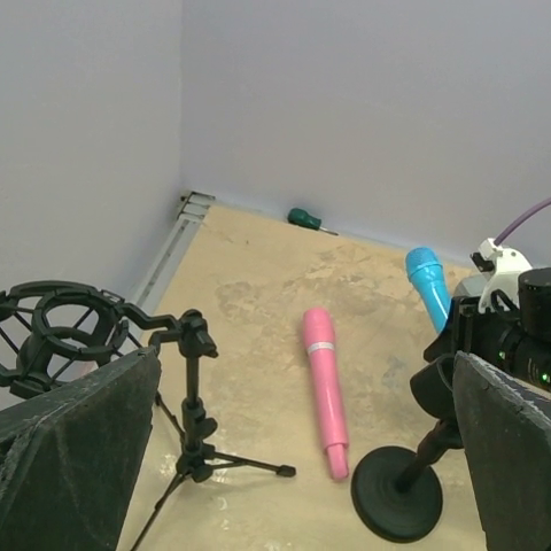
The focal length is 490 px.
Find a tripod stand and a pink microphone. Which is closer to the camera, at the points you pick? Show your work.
Tripod stand: pixel (195, 427), depth ≈ 43.3 cm
Pink microphone: pixel (317, 324), depth ≈ 68.2 cm
Comparison: 43.3 < 68.2
Answer: tripod stand
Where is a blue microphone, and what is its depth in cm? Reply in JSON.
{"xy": [425, 270], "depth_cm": 64.1}
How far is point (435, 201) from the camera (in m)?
0.849
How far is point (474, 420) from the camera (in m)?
0.124
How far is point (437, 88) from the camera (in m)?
0.716
